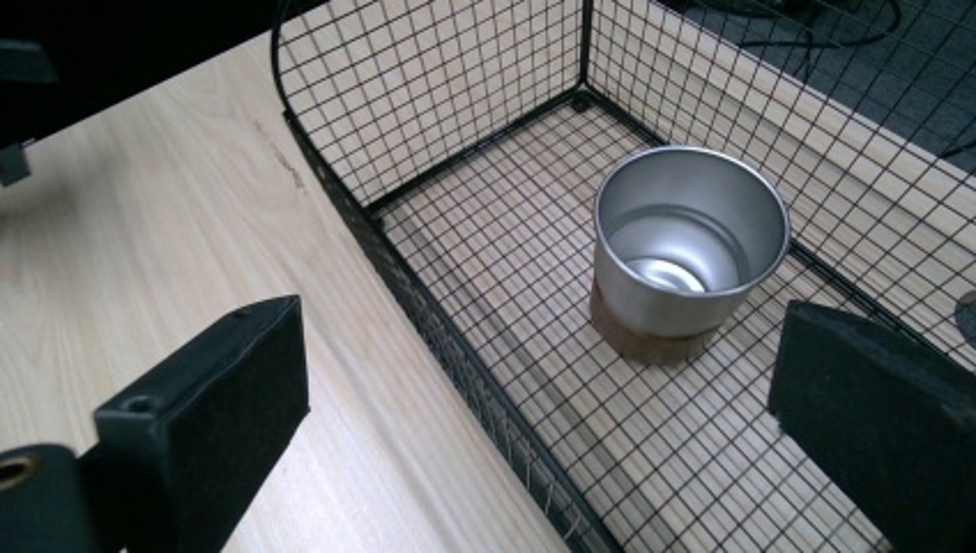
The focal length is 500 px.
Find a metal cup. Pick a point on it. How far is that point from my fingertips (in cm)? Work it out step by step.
Where the fingertips would meet: pixel (526, 305), depth: about 11.2 cm
Metal cup: pixel (694, 222), depth: about 25.6 cm
Ahead = object depth - fingertip depth = 25.6 - 11.2 = 14.4 cm
Right of the fingertips: about 9.7 cm
Down from the fingertips: about -3.4 cm
Distance = sqrt(ahead^2 + right^2 + down^2) = sqrt(14.4^2 + 9.7^2 + (-3.4)^2) = 17.7 cm
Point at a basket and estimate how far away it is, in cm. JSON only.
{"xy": [468, 107], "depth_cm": 38.8}
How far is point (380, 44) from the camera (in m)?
0.441
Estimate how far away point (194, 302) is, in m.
0.321
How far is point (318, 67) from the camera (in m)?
0.434
